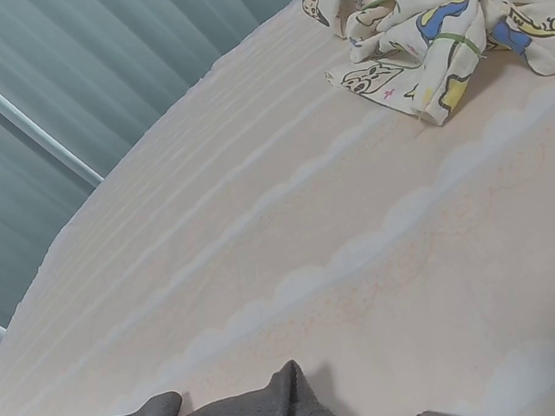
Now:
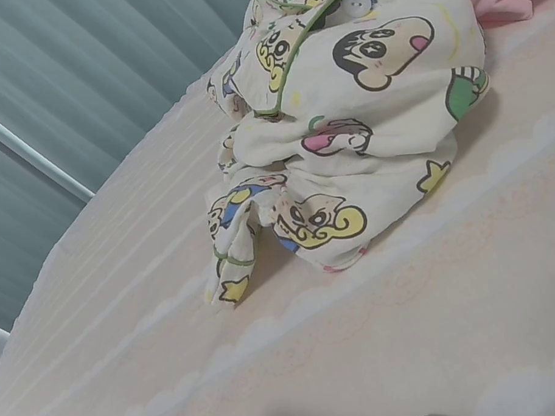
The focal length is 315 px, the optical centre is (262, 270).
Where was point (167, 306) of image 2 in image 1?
[311, 164]
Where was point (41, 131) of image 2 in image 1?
[51, 110]
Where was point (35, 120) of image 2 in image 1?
[45, 98]
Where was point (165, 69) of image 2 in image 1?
[182, 50]
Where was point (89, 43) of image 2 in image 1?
[107, 20]
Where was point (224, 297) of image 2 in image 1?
[443, 101]
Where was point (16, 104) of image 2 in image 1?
[26, 81]
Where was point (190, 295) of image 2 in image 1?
[352, 141]
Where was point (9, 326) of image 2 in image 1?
[7, 317]
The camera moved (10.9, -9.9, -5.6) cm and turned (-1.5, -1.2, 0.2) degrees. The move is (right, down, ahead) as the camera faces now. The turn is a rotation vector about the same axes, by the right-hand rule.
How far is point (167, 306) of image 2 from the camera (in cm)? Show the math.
Match in image 1: (311, 164)
Lens distortion: small
Without the rotation = (311, 164) rotated by (1.5, 1.2, -0.2) degrees = (318, 154)
Shift in y = 154 - 306 = -152 px
Pixels from centre = 154 - 270 = -116 px
Depth = (focal length * move down - pixels from centre * move ahead) / shift = (315 * (-9.9) - (-116) * (-5.6)) / (-152) = (-3118.5 - 649.6) / (-152) = -3768.1 / (-152) = 24.8 cm
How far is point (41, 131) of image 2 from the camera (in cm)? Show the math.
Match in image 1: (51, 110)
Lens distortion: too large to triangulate
Depth by eye: about 126.6 cm
